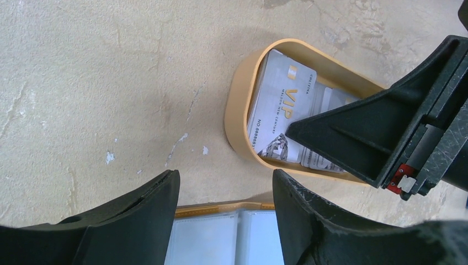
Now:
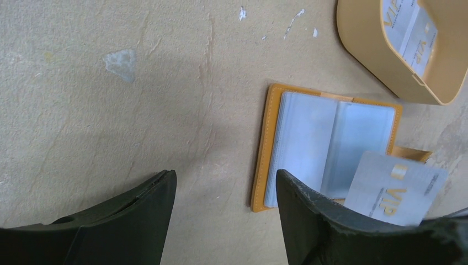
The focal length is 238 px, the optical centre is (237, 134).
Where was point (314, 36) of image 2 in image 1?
[205, 153]
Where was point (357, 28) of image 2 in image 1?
[240, 149]
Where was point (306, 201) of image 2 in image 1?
on the gripper
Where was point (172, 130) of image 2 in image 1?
out of view
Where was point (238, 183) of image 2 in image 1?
out of view
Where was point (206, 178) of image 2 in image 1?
out of view
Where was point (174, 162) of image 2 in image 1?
out of view
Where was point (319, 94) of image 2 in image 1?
[217, 209]
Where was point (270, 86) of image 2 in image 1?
hidden
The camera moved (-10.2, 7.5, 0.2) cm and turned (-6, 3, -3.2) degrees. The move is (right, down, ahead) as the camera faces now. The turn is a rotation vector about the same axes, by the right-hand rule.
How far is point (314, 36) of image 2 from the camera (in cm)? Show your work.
Match in image 1: (205, 153)
Lens distortion: small
With the camera's turn undone = (205, 153) rotated by (6, -3, 3.2) degrees = (192, 126)
Parallax in x = 192 - 314 = -122 px
Pixels from centre = 192 - 237 = -45 px
Depth = (focal length * move right - pixels from centre * move ahead) / parallax = (238 * (-10.2) - (-45) * 0.2) / (-122) = (-2427.6 - (-9)) / (-122) = -2418.6 / (-122) = 19.8 cm
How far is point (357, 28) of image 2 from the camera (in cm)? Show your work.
Match in image 1: (240, 149)
Lens distortion: small
With the camera's turn undone = (240, 149) rotated by (6, -3, 3.2) degrees = (227, 124)
Parallax in x = 227 - 357 = -130 px
Pixels from centre = 227 - 237 = -10 px
Depth = (focal length * move right - pixels from centre * move ahead) / parallax = (238 * (-10.2) - (-10) * 0.2) / (-130) = (-2427.6 - (-2)) / (-130) = -2425.6 / (-130) = 18.7 cm
